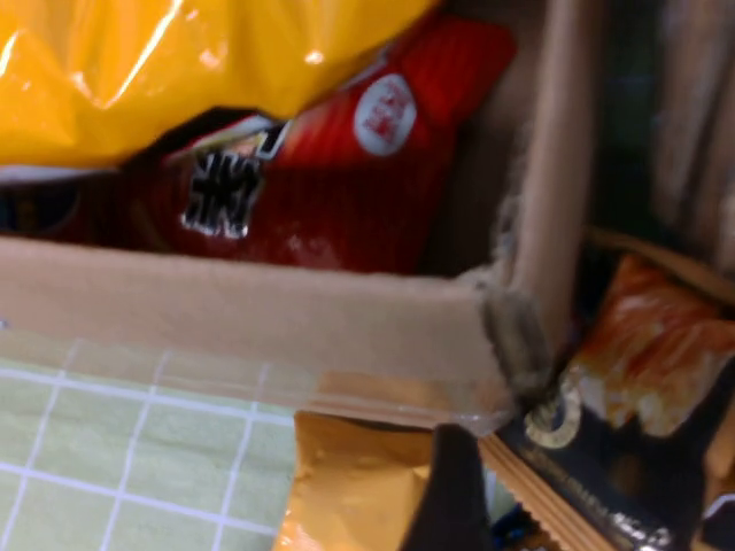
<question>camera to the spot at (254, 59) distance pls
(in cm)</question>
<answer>About 18.4 cm</answer>
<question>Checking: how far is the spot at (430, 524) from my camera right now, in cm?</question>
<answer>About 8.5 cm</answer>
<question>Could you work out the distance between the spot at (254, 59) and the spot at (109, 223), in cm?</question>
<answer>About 9.1 cm</answer>
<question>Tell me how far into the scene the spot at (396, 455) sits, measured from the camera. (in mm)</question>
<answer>About 238 mm</answer>
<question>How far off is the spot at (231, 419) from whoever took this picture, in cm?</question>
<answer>About 28.8 cm</answer>
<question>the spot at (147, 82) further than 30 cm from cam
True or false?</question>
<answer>False</answer>
